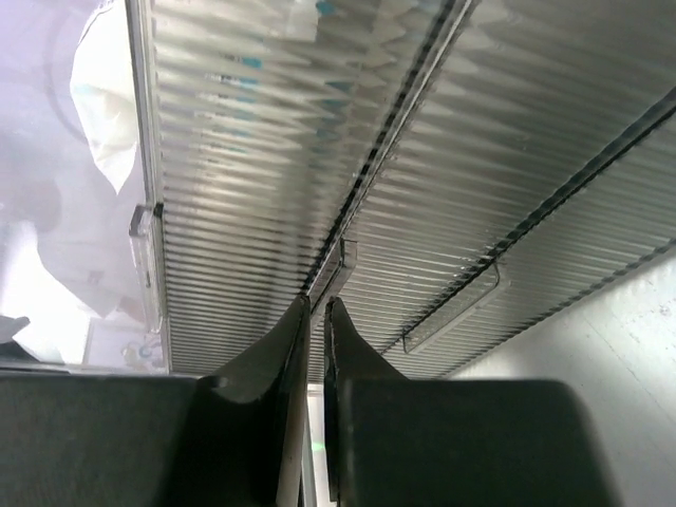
### please estimate depth for the spot at (587,183)
Roughly is fine.
Around 11 cm.

### How far away does the spot at (484,87) sit from the point where this was shot? Roughly is fine.
Around 9 cm.

### What's the depth of the spot at (332,180) in this frame? Roughly is fine.
Around 11 cm.

### What's the camera depth reading for the spot at (481,200)? Roughly is fine.
Around 12 cm.

### distance the spot at (484,87) and the spot at (437,165)
Roughly is fine.
Around 2 cm.

### What is the distance between the spot at (332,180) and the spot at (331,76), measured point to point? Roughly is fine.
Around 3 cm.

### So which is further, the spot at (437,165) or the spot at (331,76)?
The spot at (437,165).

